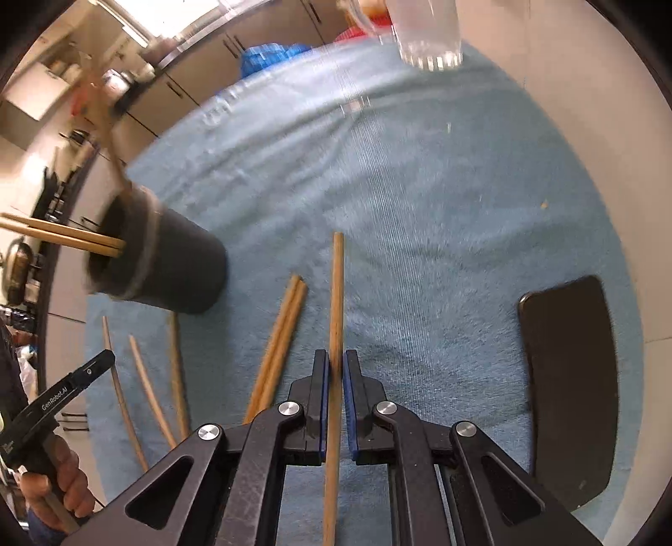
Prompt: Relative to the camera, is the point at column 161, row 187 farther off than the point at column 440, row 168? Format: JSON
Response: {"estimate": true}

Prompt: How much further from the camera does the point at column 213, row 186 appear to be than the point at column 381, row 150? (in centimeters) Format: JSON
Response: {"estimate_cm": 5.8}

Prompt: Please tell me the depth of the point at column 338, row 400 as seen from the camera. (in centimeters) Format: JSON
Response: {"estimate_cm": 12.3}

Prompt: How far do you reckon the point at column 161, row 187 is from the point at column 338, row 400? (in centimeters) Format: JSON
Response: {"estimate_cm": 36.4}

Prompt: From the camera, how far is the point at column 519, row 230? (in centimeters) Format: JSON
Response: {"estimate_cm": 13.4}

